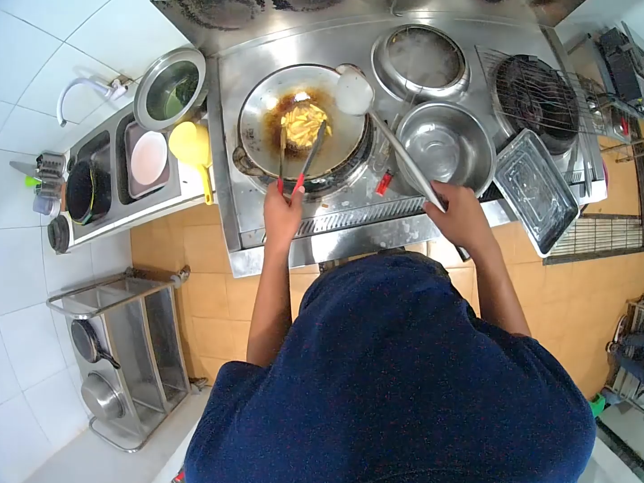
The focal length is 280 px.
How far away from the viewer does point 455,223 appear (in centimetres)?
38.6

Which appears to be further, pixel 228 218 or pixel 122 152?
pixel 122 152

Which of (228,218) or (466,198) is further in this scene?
(228,218)

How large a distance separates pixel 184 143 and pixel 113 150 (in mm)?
514

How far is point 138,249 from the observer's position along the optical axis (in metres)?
1.601

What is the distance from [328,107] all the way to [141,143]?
2.600 feet

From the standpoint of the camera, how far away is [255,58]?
0.748 m

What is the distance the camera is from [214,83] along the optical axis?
72.5 centimetres

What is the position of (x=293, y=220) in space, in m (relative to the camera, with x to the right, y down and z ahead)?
(-0.057, -0.041, 0.542)

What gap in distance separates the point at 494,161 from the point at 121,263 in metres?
2.173

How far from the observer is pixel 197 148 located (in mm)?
736

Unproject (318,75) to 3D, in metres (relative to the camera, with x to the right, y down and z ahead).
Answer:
(-0.015, -0.458, 0.662)

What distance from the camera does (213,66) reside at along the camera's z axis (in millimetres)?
724

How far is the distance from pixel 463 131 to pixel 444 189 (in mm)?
413

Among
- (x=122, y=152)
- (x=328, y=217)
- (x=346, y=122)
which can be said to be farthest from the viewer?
(x=122, y=152)

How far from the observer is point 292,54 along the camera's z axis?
1.262m

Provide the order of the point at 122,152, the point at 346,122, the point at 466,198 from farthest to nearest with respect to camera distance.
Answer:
the point at 122,152
the point at 346,122
the point at 466,198

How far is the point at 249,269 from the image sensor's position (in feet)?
2.489

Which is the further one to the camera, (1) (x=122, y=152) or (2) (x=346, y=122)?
(1) (x=122, y=152)

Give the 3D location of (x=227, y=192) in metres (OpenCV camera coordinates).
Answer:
(-0.276, -0.141, 0.764)

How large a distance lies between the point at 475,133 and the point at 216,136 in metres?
0.752

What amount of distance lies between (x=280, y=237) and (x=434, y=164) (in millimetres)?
502

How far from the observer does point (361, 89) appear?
586mm
